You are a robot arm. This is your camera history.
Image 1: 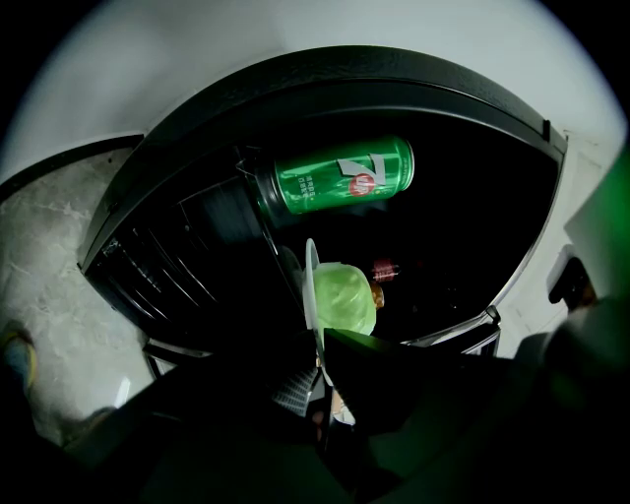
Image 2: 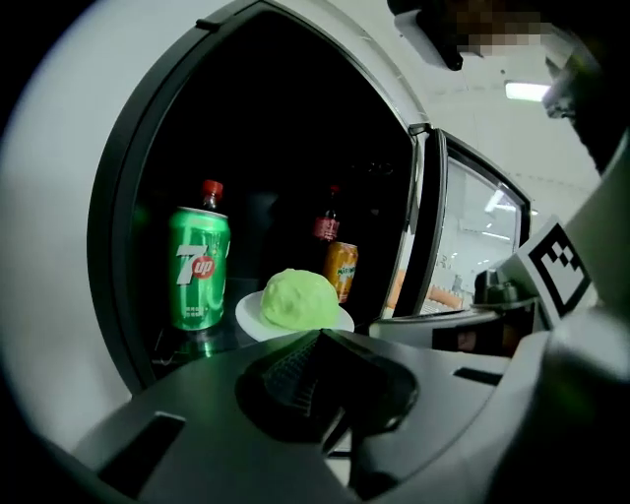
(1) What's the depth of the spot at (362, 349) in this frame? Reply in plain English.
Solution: The distance between the camera and the spot at (362, 349) comes out to 2.6 in.
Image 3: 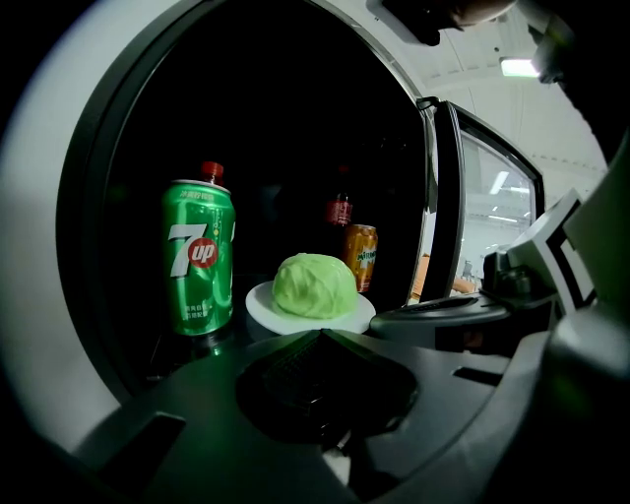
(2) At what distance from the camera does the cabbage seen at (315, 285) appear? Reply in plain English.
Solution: The depth at the cabbage seen at (315, 285) is 5.7 in.
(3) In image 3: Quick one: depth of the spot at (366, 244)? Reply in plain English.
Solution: The depth of the spot at (366, 244) is 9.4 in.
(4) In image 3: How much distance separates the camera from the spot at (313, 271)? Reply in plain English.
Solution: From where the picture was taken, the spot at (313, 271) is about 5.8 in away.
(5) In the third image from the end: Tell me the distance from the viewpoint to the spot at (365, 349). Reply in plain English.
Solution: The depth of the spot at (365, 349) is 2.4 in.
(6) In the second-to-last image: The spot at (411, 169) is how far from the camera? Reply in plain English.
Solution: The spot at (411, 169) is at a depth of 9.5 in.
